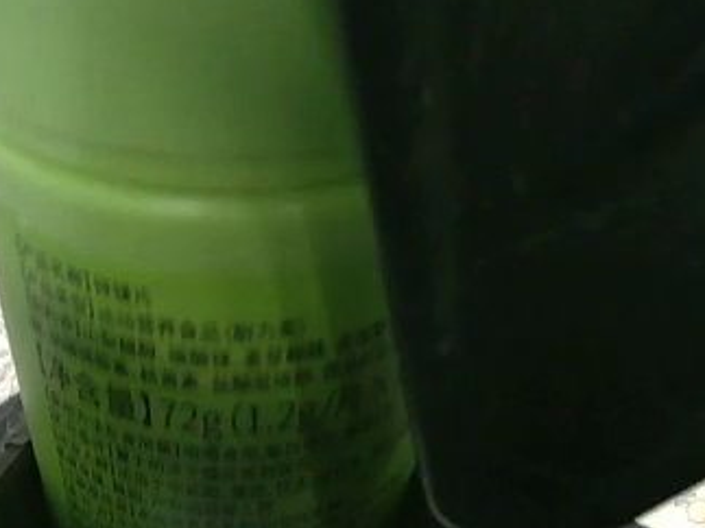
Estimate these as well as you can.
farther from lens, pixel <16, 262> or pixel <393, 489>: Pixel <393, 489>.
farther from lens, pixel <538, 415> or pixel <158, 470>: Pixel <158, 470>.
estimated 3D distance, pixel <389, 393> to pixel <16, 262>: 3.7 centimeters.
